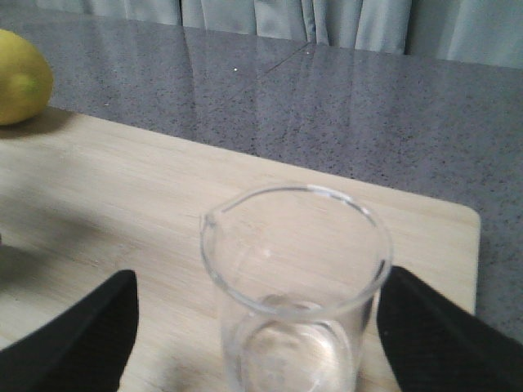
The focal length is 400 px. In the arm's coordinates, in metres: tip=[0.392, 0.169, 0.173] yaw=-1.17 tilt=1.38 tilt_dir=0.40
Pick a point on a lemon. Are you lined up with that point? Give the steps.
Lemon: pixel (26, 75)
Where the gripper would land, going straight down: (270, 371)
Gap right in the image: about -0.149 m
Gap up in the image: about 0.179 m
Image right, in the arm's axes = (cos(yaw), sin(yaw)) = (cos(-1.17), sin(-1.17)) = (0.390, -0.921)
Image up, in the arm's axes = (-sin(yaw), cos(yaw)) = (0.921, 0.390)
Move = gap right * image right + gap up * image up = -0.149 * (0.390, -0.921) + 0.179 * (0.921, 0.390) = (0.107, 0.207) m
New position = tip + move = (0.392, 0.169) + (0.107, 0.207) = (0.499, 0.376) m
Distance to move = sqrt(0.107^2 + 0.207^2) = 0.233 m
Lined up (within 0.02 m)? 0.233 >= 0.02, so no
